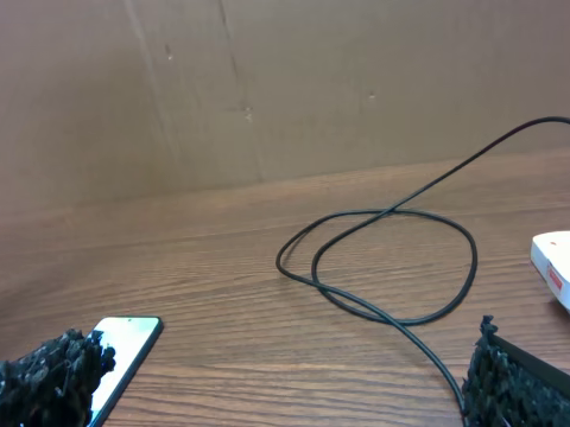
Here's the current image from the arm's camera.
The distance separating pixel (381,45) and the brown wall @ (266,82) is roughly 17 cm.
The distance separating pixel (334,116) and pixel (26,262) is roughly 51 cm.
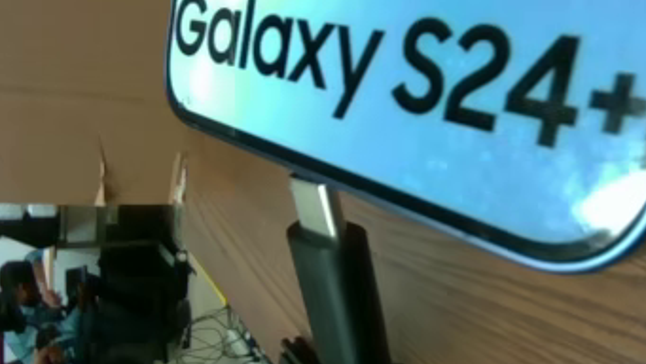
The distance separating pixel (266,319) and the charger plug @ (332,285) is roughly 58 cm.
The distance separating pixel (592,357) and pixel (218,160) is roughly 56 cm.
